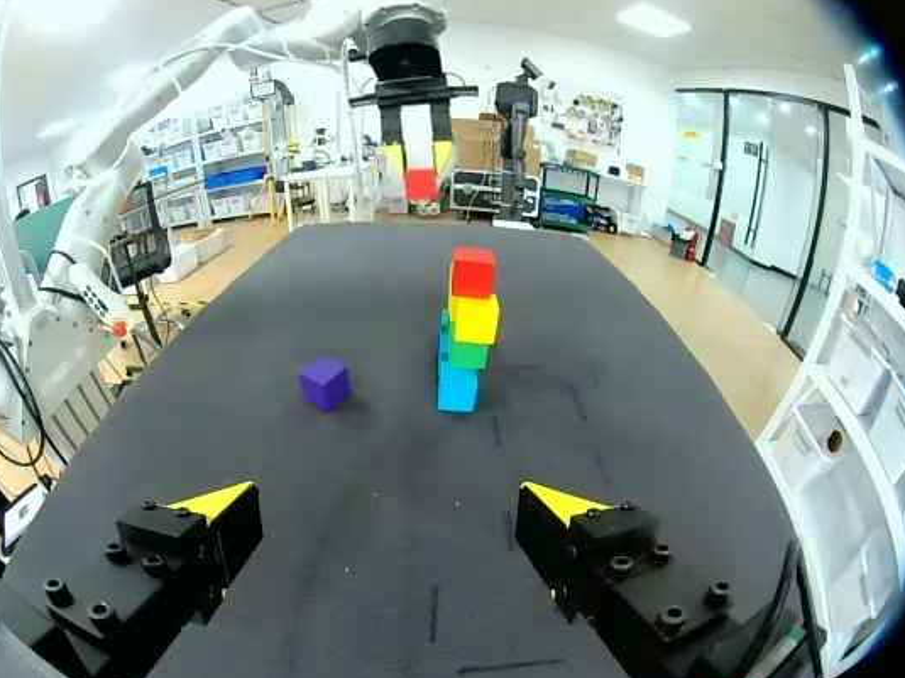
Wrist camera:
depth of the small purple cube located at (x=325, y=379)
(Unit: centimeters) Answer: about 28.2 centimeters
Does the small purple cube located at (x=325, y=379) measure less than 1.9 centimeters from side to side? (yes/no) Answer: no
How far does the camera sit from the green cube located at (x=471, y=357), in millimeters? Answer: about 273 millimeters
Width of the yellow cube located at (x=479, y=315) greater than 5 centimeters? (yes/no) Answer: no
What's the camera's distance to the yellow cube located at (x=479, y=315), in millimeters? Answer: about 256 millimeters
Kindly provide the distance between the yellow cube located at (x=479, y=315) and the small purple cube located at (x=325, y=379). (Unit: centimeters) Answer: about 13.0 centimeters
